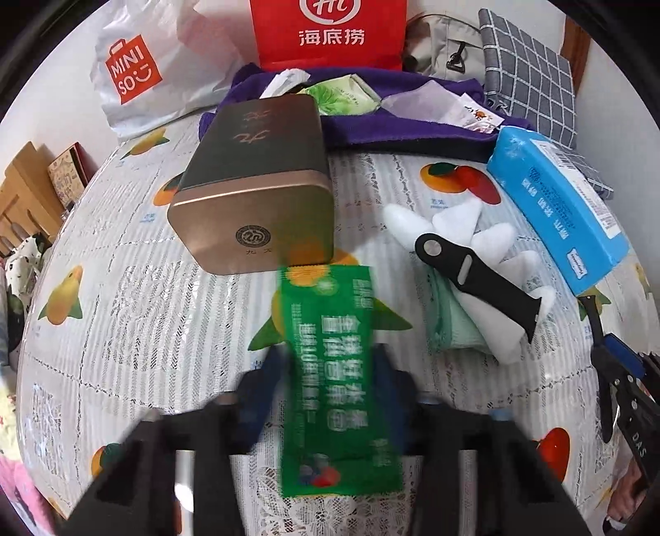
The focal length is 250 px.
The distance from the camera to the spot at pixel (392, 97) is 248 mm.
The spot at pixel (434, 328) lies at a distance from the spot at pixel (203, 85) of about 403 mm.
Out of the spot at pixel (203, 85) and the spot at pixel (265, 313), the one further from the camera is the spot at pixel (203, 85).
